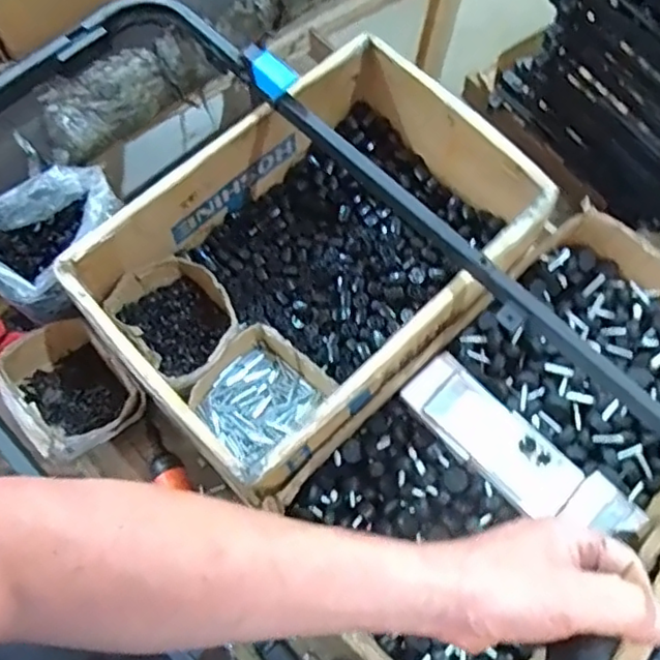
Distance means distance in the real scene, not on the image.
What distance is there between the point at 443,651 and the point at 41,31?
2.926 ft

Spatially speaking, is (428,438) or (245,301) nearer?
(428,438)

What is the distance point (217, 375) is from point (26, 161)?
1.165 ft

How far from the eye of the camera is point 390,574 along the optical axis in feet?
1.20

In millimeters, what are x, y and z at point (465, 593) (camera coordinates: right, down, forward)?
(75, 145, 358)

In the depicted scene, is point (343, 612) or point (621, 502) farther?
point (621, 502)

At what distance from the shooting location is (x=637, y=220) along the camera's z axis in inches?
64.77

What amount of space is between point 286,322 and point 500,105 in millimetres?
1193

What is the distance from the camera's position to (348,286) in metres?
0.90

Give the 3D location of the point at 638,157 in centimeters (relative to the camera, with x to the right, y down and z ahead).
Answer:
(76.9, -42.9, 161.3)

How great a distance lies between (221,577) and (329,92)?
0.71 meters

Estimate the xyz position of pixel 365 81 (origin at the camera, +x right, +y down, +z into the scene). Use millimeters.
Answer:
(50, -346, 902)

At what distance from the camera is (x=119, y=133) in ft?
2.80

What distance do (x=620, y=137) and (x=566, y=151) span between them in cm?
13.4

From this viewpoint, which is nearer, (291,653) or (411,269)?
(291,653)

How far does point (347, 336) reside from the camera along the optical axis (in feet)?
2.83

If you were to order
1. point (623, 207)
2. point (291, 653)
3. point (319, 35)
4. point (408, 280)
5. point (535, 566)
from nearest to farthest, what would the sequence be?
1. point (535, 566)
2. point (291, 653)
3. point (408, 280)
4. point (319, 35)
5. point (623, 207)

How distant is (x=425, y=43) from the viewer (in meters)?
1.46

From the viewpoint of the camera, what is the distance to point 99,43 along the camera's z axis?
81.8cm

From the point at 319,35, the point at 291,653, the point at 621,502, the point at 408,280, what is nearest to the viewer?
the point at 621,502

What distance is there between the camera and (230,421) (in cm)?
82.1

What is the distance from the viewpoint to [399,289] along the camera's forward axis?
0.88 metres

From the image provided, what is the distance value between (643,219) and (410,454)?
46.26 inches
